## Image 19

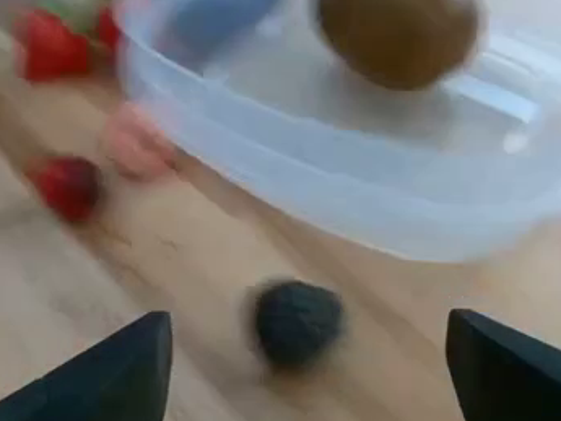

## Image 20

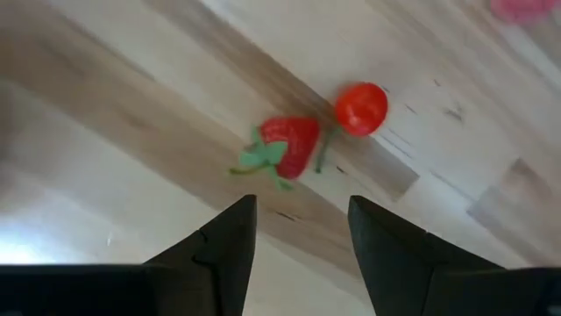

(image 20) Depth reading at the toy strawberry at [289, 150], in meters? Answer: 0.151
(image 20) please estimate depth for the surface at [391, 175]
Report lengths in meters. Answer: 0.163
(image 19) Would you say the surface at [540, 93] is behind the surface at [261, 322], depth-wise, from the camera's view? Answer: yes
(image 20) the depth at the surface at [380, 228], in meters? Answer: 0.080
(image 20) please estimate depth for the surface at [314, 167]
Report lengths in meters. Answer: 0.160
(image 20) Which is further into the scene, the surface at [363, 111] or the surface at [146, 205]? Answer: surface at [146, 205]
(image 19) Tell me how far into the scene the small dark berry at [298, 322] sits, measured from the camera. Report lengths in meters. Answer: 0.136
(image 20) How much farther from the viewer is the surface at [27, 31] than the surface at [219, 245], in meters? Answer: 0.069
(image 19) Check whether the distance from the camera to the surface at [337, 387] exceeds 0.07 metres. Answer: yes
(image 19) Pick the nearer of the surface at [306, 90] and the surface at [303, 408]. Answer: surface at [303, 408]
